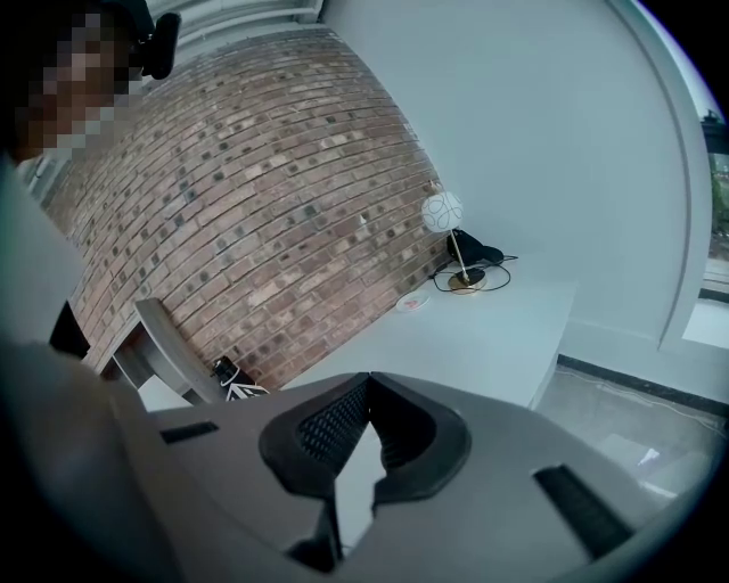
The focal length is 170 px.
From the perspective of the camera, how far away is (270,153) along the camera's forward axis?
50.1cm

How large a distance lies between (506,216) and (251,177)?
3.508 ft

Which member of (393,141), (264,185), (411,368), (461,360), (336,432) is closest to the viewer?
(336,432)

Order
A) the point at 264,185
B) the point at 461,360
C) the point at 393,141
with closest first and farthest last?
the point at 461,360 → the point at 264,185 → the point at 393,141

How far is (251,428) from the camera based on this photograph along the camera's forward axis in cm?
4.2

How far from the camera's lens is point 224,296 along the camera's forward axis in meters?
0.504

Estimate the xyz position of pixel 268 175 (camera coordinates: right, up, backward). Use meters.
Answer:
(-0.372, 0.412, -0.514)

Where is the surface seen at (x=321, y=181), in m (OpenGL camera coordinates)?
(-0.187, 0.413, -0.595)

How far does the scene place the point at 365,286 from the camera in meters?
0.714

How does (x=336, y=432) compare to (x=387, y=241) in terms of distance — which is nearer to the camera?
(x=336, y=432)

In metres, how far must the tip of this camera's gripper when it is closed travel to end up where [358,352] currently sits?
0.528

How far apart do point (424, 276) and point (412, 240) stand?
183mm

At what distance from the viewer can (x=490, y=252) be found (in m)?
0.642

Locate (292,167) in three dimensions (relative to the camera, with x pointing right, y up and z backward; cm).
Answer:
(-29.4, 45.5, -54.3)

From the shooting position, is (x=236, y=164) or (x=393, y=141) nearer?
(x=236, y=164)

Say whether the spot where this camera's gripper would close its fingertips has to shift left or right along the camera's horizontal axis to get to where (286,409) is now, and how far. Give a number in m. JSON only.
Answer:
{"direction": "left", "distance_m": 0.027}

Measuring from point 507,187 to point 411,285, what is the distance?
2.050ft

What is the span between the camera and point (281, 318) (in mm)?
594

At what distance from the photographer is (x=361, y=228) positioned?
0.681 meters

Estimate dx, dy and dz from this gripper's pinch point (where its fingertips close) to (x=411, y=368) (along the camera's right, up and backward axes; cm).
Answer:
(11.8, -16.0, -32.1)

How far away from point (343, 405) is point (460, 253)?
804 millimetres

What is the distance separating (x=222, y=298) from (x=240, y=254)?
0.560 ft

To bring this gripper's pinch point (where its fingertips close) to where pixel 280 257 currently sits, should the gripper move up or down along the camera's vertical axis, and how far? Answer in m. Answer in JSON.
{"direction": "up", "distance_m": 0.161}

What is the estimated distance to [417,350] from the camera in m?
0.477

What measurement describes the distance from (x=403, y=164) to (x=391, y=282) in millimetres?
582

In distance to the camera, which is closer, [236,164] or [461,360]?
[461,360]

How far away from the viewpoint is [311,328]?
25.29 inches
